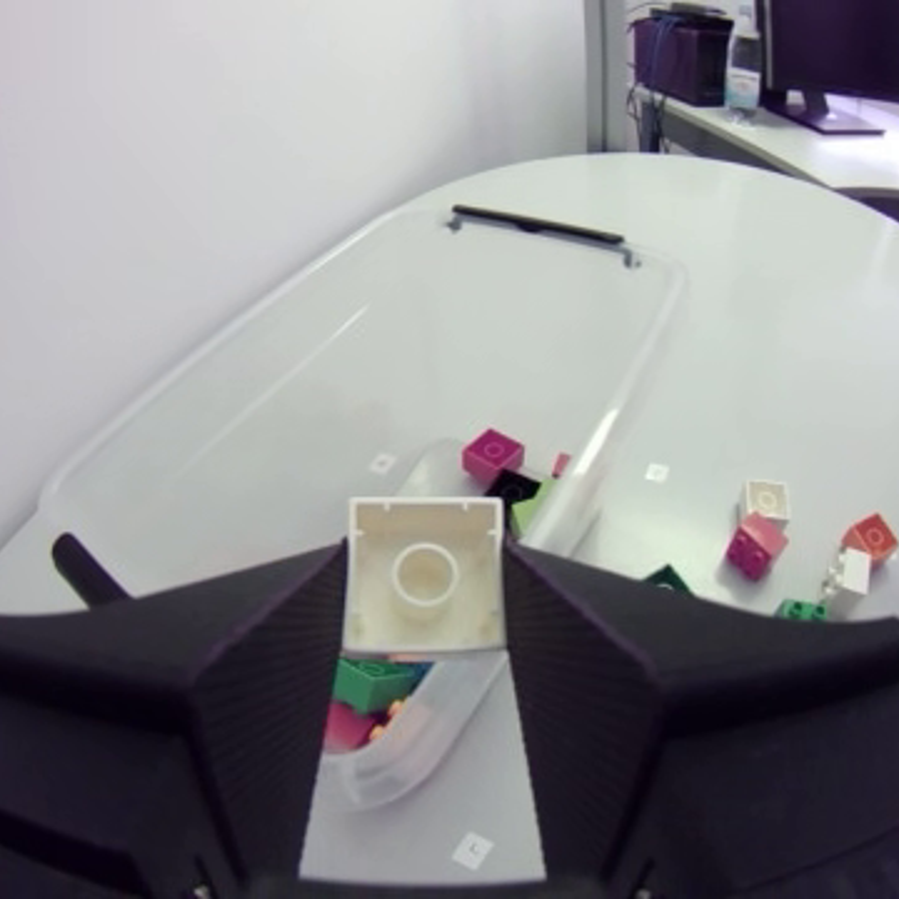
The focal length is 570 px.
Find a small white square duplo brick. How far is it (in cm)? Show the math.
Position in the image: (425, 573)
Edge pixels: (423, 498), (423, 658)
Span in the image = 658 - 498 = 160 px
Real span ≈ 3.4 cm
Distance = focal length · real span / span in the image = 570 · 3.4 / 160 = 12.1 cm
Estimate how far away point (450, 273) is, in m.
0.349
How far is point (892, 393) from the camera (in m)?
0.400
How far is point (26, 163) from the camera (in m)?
0.352
